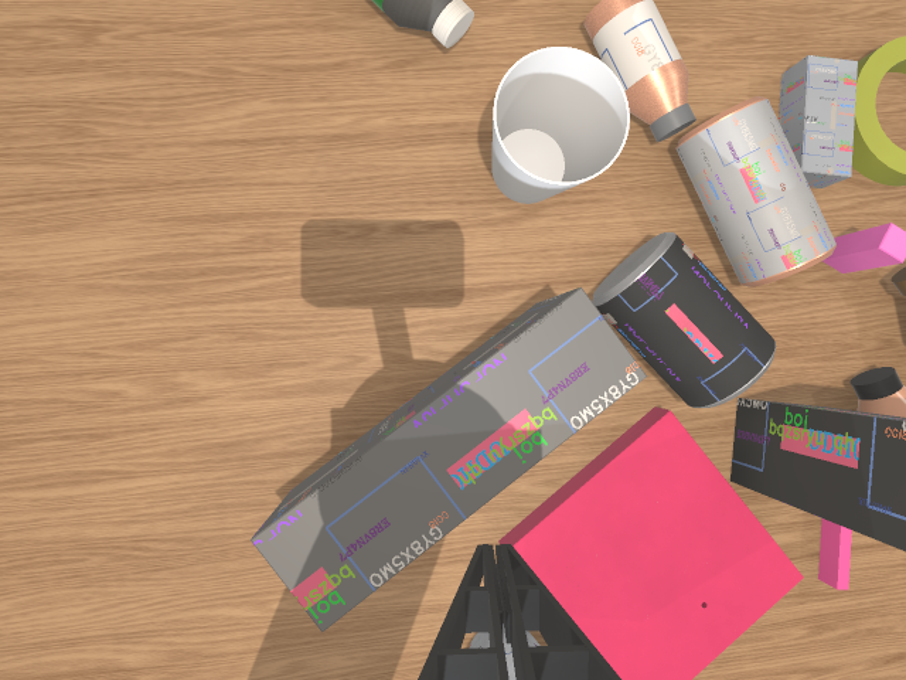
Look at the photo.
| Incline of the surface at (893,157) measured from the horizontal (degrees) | 0° |
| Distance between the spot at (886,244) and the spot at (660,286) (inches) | 6.9 inches |
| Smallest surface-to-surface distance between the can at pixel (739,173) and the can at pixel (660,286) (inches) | 0.8 inches |
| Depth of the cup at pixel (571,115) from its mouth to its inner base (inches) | 3.6 inches |
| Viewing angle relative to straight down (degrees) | 5° |
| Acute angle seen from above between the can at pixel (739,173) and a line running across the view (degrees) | 64° |
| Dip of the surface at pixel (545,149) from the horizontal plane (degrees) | 0° |
